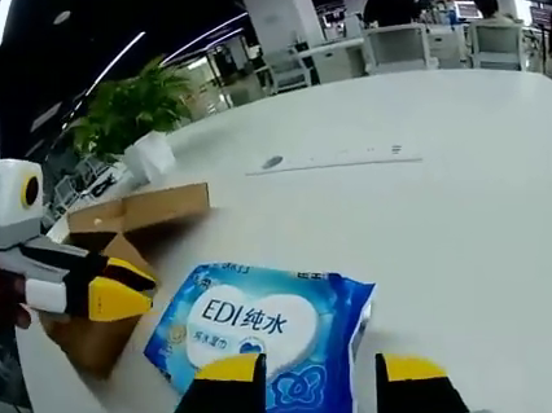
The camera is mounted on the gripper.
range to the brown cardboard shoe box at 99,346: 23.4 centimetres
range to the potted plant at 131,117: 62.9 centimetres
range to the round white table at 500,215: 20.0 centimetres
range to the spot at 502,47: 128.7 centimetres
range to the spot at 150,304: 17.8 centimetres
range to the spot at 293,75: 303.5 centimetres
